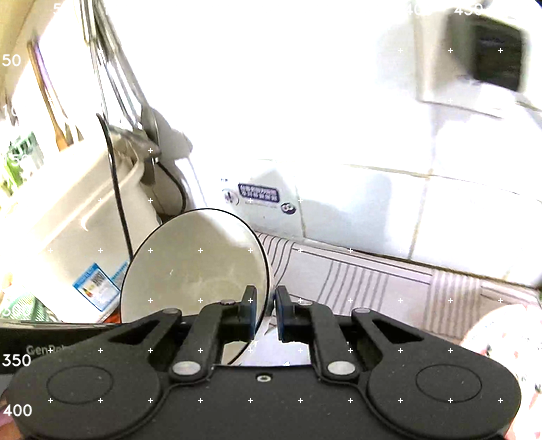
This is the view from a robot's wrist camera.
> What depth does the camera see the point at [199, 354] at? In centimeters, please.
The camera is 5.9 cm from the point at [199, 354].
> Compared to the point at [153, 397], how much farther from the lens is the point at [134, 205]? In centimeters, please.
29.2 cm more distance.
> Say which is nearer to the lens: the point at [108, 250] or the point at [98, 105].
Pretty sure it's the point at [108, 250].
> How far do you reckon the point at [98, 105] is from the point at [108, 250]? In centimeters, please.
It comes to 28.8 cm.
